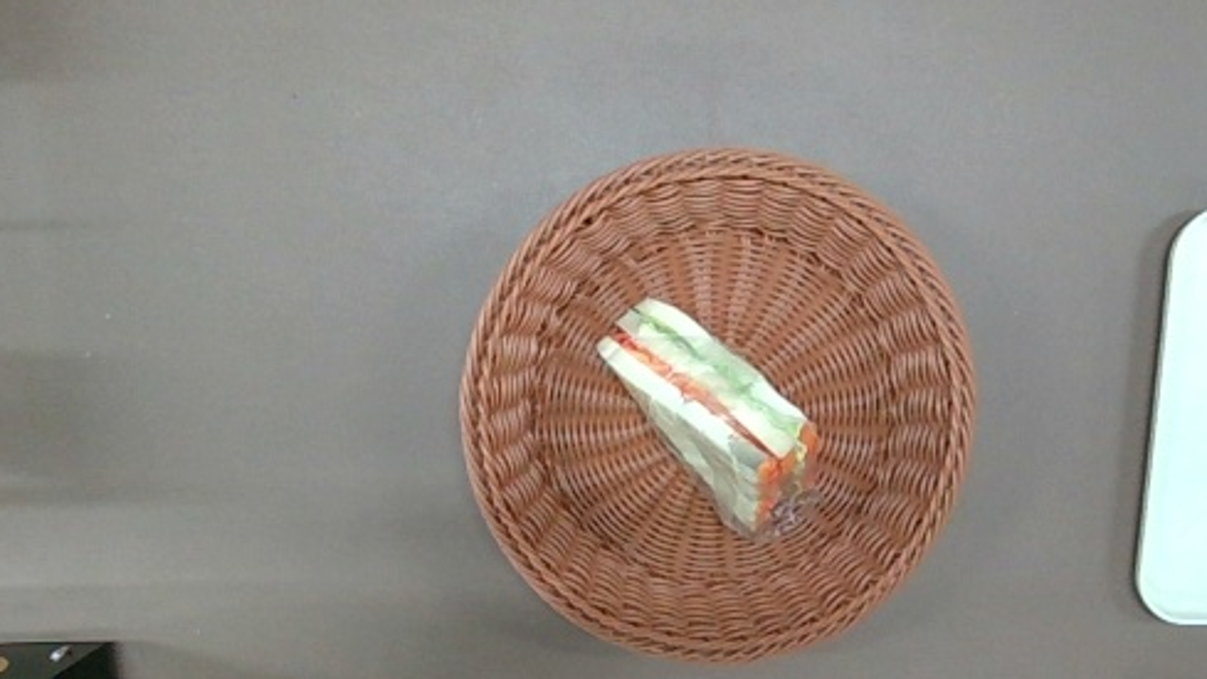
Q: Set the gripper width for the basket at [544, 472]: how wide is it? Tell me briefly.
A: The basket at [544, 472]: about 0.293 m.
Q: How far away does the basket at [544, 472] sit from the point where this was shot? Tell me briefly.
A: About 0.587 m.
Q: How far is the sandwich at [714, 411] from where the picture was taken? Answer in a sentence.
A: It's 0.501 m away.
